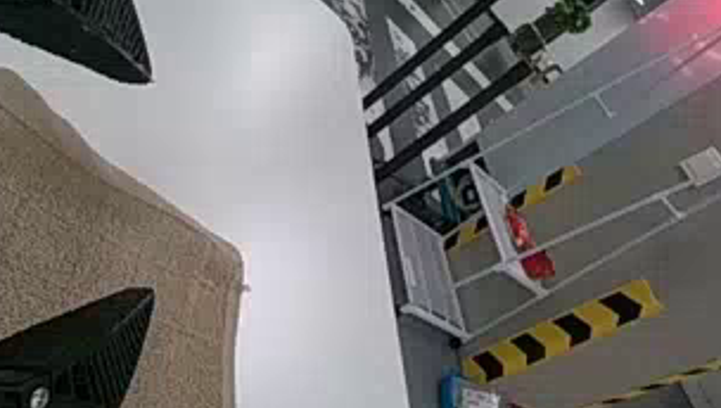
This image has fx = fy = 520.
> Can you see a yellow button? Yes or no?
No.
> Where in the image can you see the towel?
[72, 245]
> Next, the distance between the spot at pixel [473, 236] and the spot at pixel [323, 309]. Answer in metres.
About 2.14 metres.
